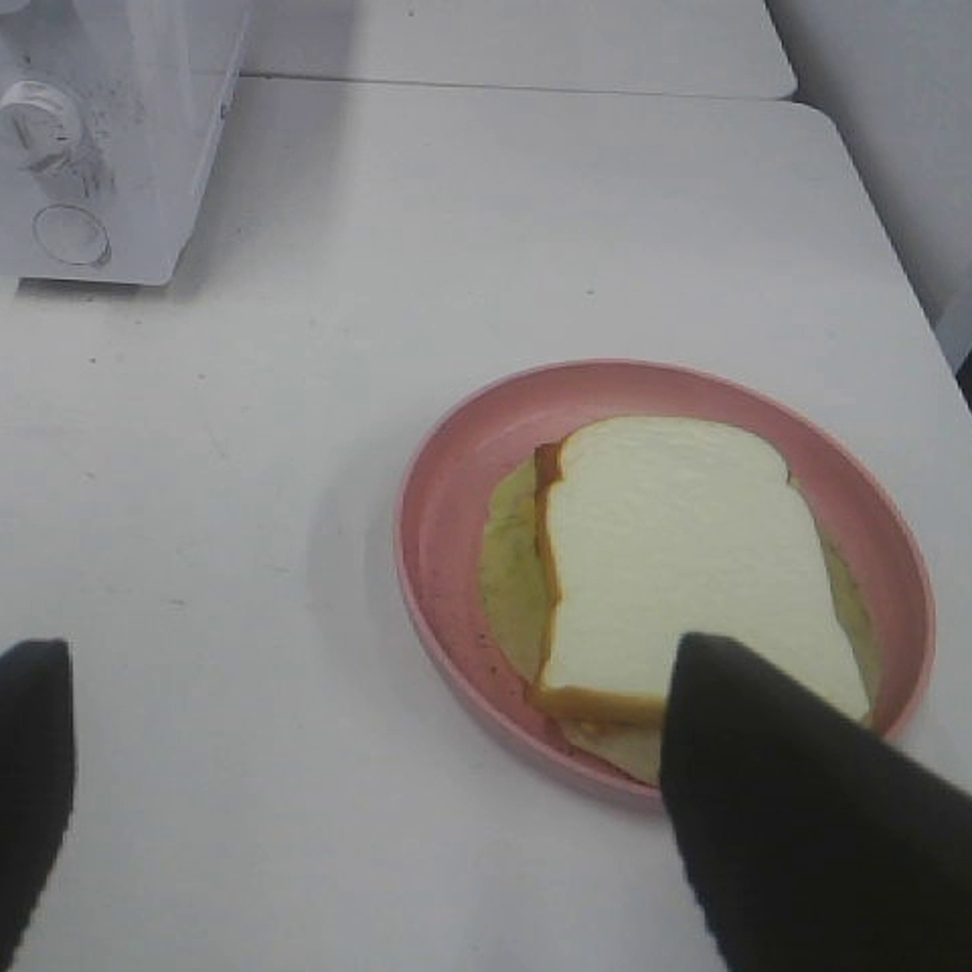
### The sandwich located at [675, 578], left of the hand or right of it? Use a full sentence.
Horizontally, the sandwich located at [675, 578] is offset from the gripper to the right.

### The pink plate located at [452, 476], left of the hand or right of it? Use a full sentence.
Horizontally, the pink plate located at [452, 476] is offset from the gripper to the right.

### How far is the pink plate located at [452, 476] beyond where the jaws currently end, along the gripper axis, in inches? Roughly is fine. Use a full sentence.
Ignoring sideways offset, the pink plate located at [452, 476] is ahead of the fingertips along the gripper's pointing direction by 12 inches.

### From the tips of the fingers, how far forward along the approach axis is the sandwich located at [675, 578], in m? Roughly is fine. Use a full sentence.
The axial distance from the jaws to the sandwich located at [675, 578] is 0.22 meters.

